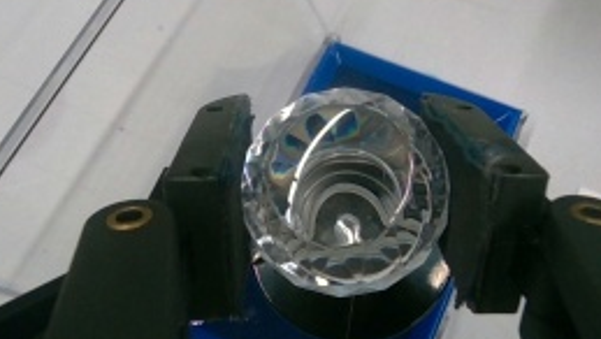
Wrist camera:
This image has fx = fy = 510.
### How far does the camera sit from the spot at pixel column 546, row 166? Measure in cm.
20.1 cm

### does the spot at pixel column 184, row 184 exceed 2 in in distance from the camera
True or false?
true

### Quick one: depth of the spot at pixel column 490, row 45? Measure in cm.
22.2 cm

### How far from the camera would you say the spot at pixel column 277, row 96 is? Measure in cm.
22.2 cm

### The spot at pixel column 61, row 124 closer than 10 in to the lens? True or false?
true

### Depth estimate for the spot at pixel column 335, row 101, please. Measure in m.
0.104 m

